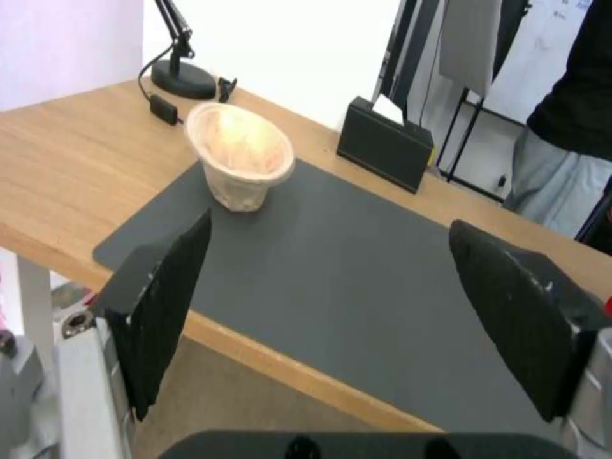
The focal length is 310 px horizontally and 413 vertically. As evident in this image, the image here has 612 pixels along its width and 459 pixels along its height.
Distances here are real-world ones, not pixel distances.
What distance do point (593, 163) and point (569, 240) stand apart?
1.638 ft

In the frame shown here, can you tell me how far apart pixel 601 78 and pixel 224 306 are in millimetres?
1453

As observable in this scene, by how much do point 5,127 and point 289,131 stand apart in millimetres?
484

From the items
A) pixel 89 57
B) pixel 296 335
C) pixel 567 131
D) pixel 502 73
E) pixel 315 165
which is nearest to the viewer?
pixel 296 335

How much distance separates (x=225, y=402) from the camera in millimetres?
1091

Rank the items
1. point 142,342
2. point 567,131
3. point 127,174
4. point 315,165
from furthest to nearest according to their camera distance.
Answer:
point 567,131, point 315,165, point 127,174, point 142,342

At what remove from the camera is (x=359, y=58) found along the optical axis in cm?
77.9

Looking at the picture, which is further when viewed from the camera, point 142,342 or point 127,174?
point 127,174

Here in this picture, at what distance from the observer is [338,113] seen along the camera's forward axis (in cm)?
83.4

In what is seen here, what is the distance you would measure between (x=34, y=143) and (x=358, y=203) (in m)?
0.478

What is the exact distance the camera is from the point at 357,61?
30.79 inches

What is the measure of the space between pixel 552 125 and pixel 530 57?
143.1 centimetres

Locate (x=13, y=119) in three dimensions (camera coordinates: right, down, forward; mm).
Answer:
(-392, -116, 410)

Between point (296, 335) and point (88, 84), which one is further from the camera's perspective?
point (88, 84)

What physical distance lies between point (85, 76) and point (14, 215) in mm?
589

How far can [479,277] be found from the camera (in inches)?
4.18

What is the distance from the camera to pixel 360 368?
312 millimetres

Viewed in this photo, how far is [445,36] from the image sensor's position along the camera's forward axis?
6.045 ft

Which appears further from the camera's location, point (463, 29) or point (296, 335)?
point (463, 29)

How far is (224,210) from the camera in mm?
423

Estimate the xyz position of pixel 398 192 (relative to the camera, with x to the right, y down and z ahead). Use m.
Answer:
(0.199, -0.066, 0.659)

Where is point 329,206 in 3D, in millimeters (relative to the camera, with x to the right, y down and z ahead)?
(41, -35, 518)

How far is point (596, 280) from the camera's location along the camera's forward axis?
2.235 feet
